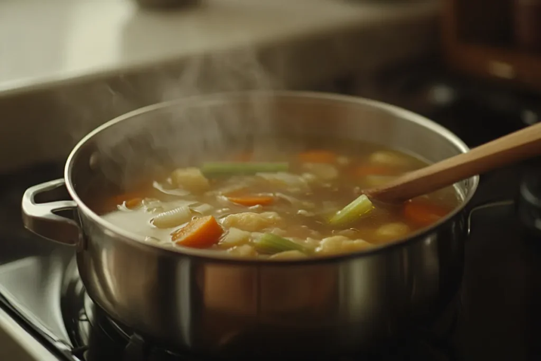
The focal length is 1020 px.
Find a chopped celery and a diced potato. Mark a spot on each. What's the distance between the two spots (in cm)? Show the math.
Chopped celery: pixel (242, 167), depth ≈ 67.8 cm
Diced potato: pixel (251, 221), depth ≈ 59.7 cm
Gap across the image ≈ 3.3 cm
Depth gap = 67.8 − 59.7 = 8.1 cm
Straight-line distance = √(gap across the image² + depth gap²) = √(3.3² + 8.1²) = 8.7 cm
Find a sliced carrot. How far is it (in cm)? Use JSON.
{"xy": [198, 233], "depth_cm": 57.8}
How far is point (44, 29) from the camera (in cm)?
84.4
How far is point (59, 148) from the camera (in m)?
0.731
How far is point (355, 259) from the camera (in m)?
0.486
